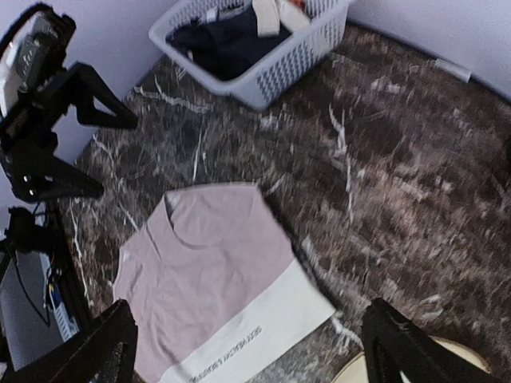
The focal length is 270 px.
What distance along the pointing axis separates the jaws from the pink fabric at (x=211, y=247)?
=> Close to 232 millimeters.
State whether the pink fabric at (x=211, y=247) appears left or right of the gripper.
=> That's left.
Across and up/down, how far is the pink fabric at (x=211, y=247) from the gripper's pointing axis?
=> Move 50 millimeters to the left and 137 millimeters down.
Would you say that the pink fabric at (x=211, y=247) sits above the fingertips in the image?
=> Yes.
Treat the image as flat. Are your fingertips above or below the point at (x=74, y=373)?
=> The fingertips appear above the point at (x=74, y=373) in the image.
